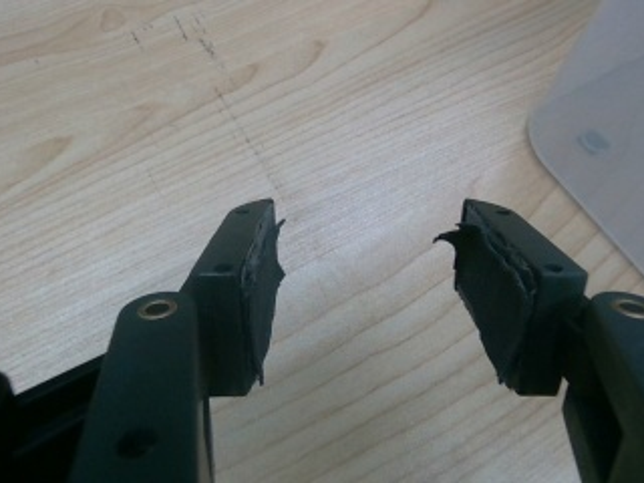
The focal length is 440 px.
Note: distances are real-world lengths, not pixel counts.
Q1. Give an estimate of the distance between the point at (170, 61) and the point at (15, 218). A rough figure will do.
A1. 9 cm

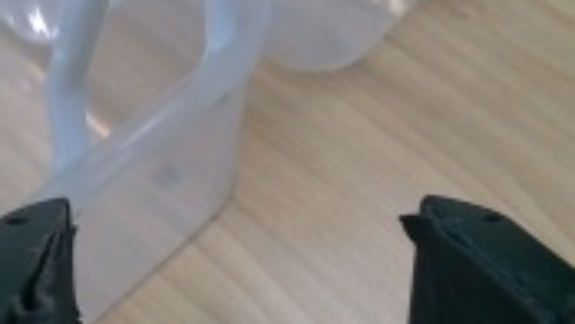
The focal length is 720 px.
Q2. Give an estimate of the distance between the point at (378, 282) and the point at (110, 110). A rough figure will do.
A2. 14 cm

